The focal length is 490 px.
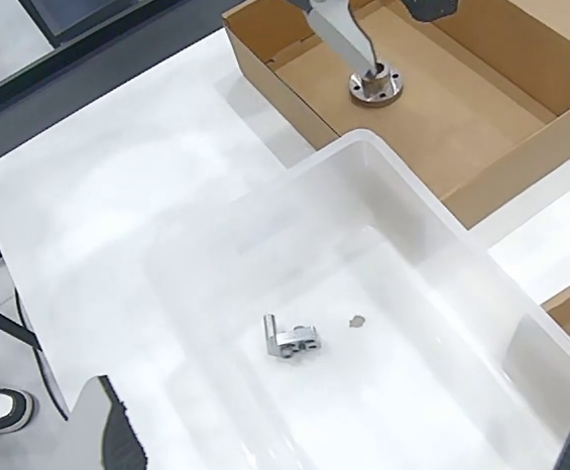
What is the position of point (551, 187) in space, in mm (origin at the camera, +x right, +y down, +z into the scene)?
(237, -45, 413)

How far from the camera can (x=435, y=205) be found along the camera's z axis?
32.2 cm

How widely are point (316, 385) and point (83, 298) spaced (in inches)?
9.12

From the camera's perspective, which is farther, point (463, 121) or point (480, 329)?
point (463, 121)

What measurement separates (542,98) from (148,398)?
452 millimetres

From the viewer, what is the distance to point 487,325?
33.4 centimetres

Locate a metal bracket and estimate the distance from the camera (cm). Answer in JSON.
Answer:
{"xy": [291, 339], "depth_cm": 37.8}

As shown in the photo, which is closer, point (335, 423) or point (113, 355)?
point (335, 423)

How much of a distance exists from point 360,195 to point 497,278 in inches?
6.30

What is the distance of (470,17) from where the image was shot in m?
0.504

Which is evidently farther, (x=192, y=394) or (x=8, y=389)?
(x=8, y=389)

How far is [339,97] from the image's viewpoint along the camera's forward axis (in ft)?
1.730

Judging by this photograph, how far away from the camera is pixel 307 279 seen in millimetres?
422

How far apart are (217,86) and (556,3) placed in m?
0.353

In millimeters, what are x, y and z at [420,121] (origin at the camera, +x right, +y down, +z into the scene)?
(132, -110, 486)

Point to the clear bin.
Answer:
(406, 192)

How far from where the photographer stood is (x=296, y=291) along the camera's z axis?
0.419 metres

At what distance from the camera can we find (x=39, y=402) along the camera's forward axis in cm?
124.2

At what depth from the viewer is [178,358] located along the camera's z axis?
41.2 centimetres
